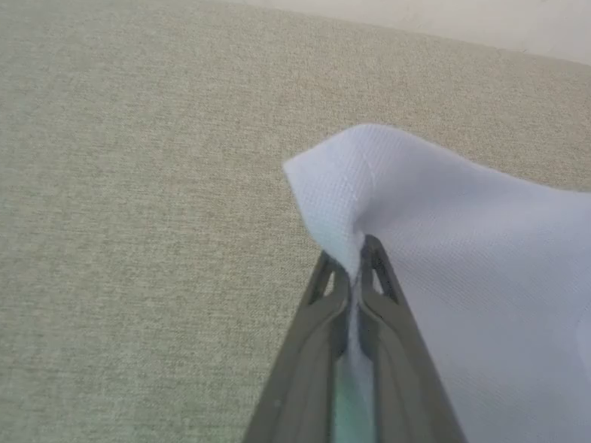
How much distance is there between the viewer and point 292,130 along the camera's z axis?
213mm

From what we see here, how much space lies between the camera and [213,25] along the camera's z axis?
0.279 meters

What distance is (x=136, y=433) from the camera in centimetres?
13.8

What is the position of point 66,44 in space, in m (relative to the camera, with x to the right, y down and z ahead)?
(-0.145, -0.113, 0.254)

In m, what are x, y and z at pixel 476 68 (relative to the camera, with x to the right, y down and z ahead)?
(0.146, -0.124, 0.274)

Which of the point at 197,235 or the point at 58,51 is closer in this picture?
the point at 197,235

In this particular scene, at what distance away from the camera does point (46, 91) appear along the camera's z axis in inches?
8.87

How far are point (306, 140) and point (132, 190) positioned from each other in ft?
0.291

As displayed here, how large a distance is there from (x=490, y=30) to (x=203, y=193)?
422 millimetres

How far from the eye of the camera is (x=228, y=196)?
0.610 ft

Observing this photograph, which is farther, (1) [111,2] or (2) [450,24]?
(2) [450,24]

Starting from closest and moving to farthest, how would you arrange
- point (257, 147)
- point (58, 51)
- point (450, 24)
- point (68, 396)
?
point (68, 396) → point (257, 147) → point (58, 51) → point (450, 24)

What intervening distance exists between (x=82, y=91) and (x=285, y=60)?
0.398 ft

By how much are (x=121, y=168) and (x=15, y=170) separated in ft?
0.154

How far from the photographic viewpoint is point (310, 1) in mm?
420

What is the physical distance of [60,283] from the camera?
164mm

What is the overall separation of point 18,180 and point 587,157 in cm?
32.2

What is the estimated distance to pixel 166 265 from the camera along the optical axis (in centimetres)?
16.7

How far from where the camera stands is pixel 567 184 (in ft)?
0.653

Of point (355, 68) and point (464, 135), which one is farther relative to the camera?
point (355, 68)

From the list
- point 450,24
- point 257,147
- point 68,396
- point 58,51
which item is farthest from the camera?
point 450,24

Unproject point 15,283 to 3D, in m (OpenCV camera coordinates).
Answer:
(-0.107, 0.024, 0.164)

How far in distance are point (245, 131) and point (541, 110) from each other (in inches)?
8.39
